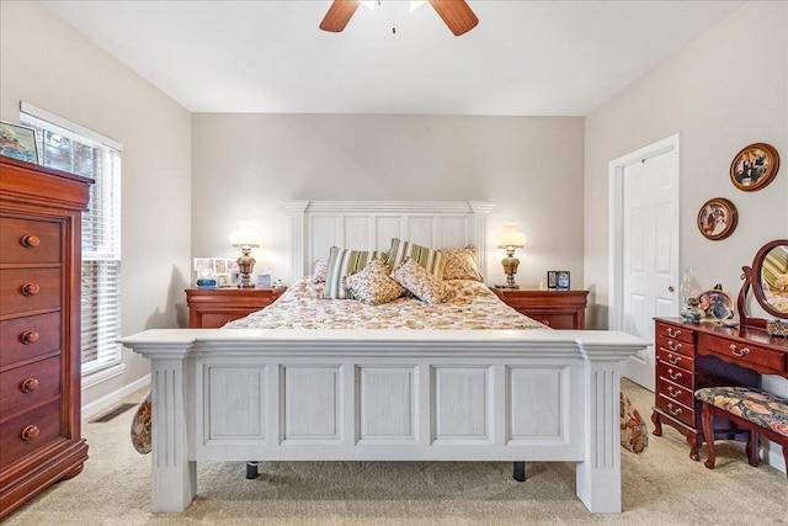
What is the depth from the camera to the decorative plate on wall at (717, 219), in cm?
255.4
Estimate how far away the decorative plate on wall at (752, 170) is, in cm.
230.7
